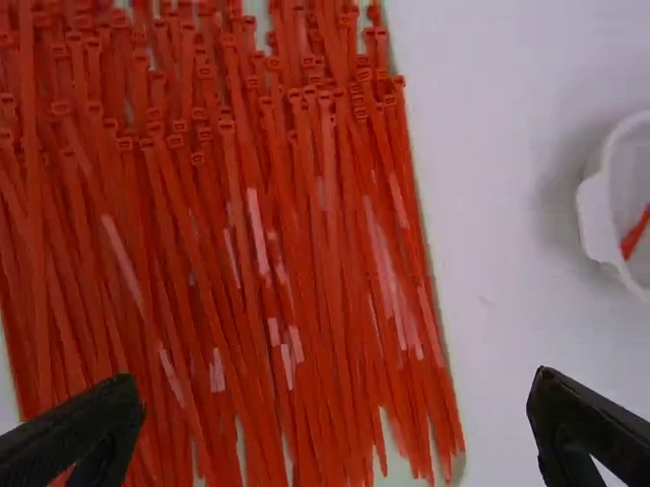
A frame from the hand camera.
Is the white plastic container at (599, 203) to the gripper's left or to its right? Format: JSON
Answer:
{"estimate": "right"}
